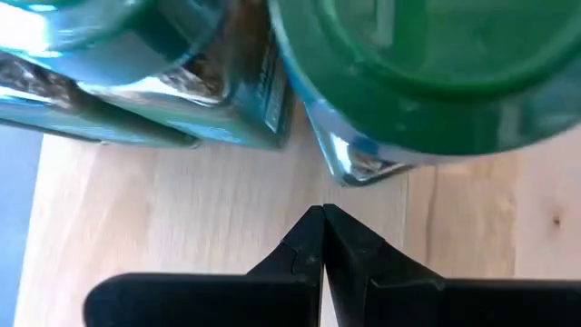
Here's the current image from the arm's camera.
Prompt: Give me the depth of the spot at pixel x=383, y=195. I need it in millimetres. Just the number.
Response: 135

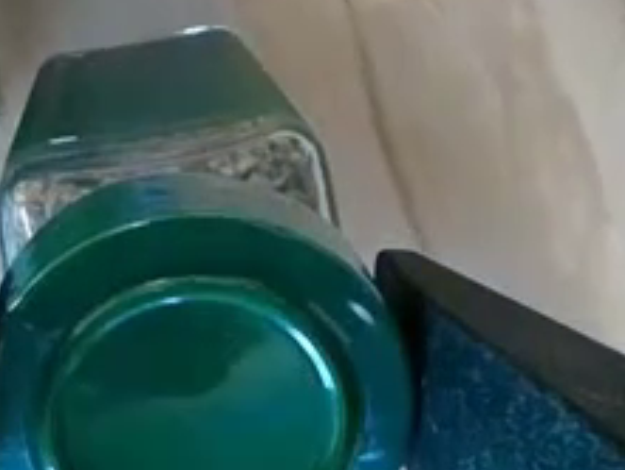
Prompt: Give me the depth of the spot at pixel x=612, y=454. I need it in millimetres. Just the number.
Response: 70

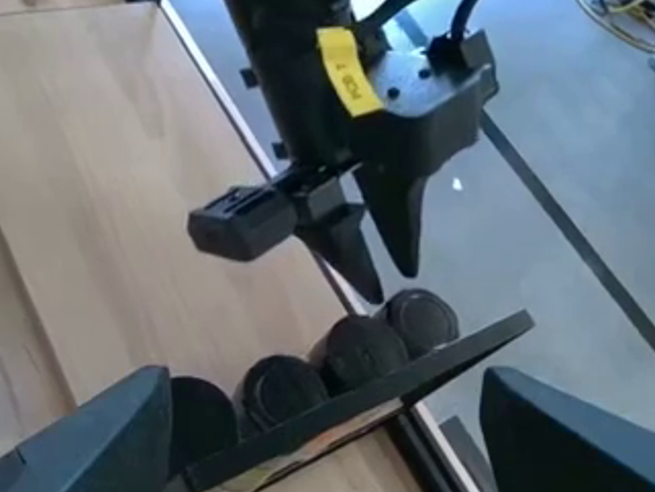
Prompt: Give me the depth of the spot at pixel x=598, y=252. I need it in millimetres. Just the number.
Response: 2024

